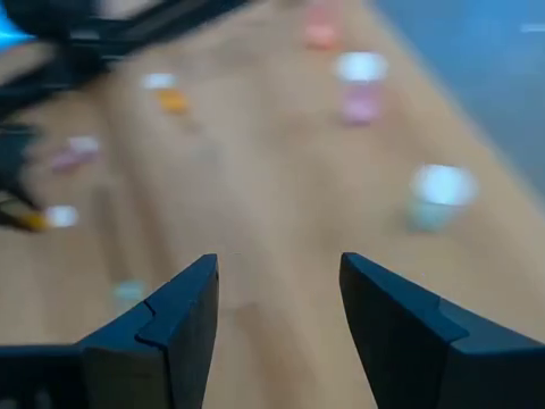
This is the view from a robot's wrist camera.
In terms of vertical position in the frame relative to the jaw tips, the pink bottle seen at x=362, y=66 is further up.
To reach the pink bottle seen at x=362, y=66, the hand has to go right.
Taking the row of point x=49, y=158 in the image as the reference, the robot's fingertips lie below it.
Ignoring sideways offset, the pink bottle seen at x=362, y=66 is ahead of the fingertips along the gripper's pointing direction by 7.4 inches.
